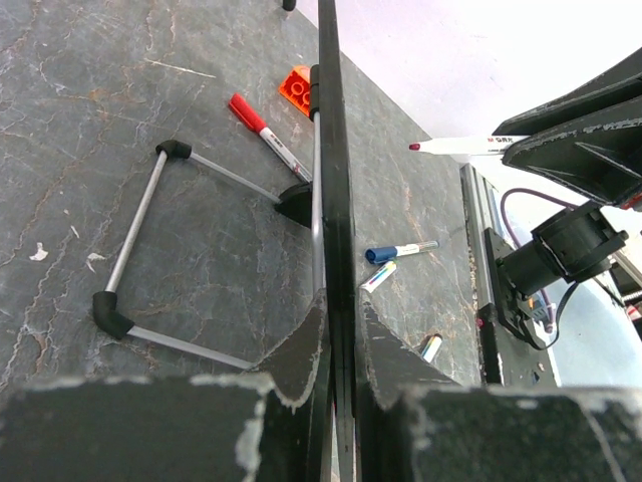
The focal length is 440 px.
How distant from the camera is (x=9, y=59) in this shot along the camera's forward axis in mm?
278

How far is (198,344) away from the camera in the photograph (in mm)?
249

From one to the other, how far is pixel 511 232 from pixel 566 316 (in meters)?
0.165

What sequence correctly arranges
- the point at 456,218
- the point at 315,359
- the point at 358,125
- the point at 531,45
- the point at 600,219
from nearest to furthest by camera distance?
the point at 315,359 → the point at 600,219 → the point at 358,125 → the point at 456,218 → the point at 531,45

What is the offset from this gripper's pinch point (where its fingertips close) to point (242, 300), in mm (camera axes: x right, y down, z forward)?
(-59, 20, 137)

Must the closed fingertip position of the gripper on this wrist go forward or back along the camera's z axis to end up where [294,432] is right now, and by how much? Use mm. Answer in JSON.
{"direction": "back", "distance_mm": 101}

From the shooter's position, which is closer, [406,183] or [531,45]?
[406,183]

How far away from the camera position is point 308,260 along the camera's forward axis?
353mm

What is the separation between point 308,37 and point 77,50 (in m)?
0.396

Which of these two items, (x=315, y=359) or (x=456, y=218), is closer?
(x=315, y=359)

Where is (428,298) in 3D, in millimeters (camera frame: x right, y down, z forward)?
(111, 59, 438)

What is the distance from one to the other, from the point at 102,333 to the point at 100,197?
0.283ft

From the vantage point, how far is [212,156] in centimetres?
34.9

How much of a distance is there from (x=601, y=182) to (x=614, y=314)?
0.860 metres

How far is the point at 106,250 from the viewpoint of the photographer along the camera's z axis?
0.810 ft

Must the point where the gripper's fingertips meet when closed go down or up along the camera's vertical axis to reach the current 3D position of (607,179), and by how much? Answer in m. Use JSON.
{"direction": "up", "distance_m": 0.055}

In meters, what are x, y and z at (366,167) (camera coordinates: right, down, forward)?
(0.055, -0.088, 0.519)

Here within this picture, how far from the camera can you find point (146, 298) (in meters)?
0.246

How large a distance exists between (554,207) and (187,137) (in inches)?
29.96

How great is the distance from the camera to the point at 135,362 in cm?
22.3

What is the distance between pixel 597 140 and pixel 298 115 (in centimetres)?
32.1

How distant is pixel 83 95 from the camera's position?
0.301 m

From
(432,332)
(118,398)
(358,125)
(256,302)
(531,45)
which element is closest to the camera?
(118,398)

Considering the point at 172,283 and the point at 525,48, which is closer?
the point at 172,283

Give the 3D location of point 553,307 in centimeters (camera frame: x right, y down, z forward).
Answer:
(35.9, 10.3, 64.5)

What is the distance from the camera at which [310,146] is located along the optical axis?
18.18 inches

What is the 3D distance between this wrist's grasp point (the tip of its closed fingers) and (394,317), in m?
0.245
